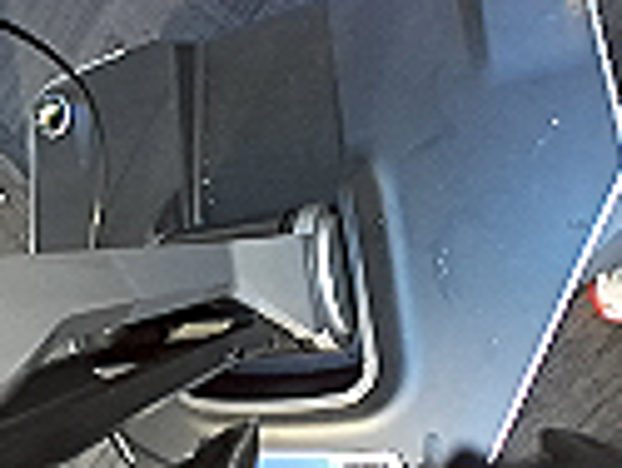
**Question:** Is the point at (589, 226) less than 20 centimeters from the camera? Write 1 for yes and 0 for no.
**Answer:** 0

